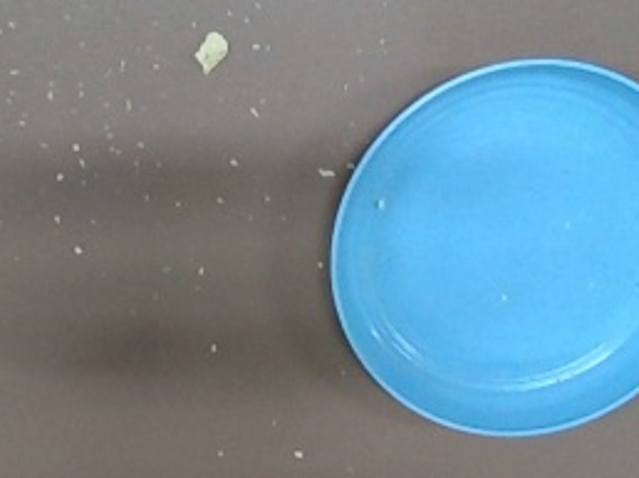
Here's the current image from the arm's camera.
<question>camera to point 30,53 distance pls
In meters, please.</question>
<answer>approx. 0.466 m</answer>
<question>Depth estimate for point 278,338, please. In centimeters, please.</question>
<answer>approx. 51.7 cm</answer>
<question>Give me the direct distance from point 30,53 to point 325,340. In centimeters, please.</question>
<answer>approx. 21.3 cm</answer>
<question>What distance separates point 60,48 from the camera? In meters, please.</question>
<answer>approx. 0.467 m</answer>
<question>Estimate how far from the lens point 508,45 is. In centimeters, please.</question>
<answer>approx. 48.5 cm</answer>
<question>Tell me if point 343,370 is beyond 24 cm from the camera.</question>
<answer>yes</answer>
